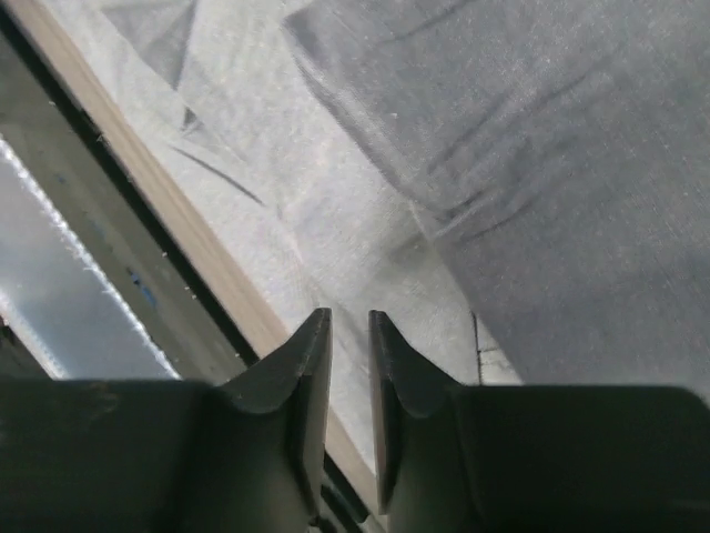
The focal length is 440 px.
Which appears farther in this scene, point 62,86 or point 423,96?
point 62,86

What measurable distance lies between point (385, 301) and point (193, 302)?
17.6 centimetres

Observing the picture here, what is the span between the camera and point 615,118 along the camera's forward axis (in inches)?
4.80

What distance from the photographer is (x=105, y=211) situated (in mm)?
330

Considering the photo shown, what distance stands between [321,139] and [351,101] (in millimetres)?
26

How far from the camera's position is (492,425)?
0.03 metres

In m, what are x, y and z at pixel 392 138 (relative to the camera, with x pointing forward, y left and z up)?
(0.158, -0.013, 0.047)

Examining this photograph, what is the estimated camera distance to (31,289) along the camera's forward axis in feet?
1.74

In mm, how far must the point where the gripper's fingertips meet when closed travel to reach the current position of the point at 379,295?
64

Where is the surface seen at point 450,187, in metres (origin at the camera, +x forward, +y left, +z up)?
(0.156, -0.034, 0.028)

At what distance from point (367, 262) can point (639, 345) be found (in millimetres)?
113

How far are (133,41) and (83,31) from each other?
1.83 inches

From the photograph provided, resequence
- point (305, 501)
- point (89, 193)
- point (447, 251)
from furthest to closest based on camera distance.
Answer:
point (89, 193) > point (447, 251) > point (305, 501)

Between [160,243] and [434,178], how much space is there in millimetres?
231

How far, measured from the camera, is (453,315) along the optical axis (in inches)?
7.55

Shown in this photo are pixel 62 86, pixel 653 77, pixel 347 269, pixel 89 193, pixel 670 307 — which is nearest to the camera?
pixel 653 77

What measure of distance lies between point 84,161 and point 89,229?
6.8 centimetres

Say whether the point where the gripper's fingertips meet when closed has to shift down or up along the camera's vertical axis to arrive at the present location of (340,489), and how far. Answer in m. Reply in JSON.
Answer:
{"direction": "down", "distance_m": 0.156}

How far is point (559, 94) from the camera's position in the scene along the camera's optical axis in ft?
0.41

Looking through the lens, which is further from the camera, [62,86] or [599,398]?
[62,86]

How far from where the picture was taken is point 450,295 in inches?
7.32

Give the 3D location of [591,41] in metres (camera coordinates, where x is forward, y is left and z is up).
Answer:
(0.116, -0.064, 0.061)

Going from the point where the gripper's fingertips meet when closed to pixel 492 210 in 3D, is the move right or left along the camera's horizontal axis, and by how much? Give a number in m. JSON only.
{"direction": "right", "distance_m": 0.050}

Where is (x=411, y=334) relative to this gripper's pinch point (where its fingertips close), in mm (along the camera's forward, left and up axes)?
(63, -29, -16)

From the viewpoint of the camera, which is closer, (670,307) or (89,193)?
(670,307)

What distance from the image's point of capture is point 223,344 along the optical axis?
0.33m

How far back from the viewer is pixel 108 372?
1.704 ft
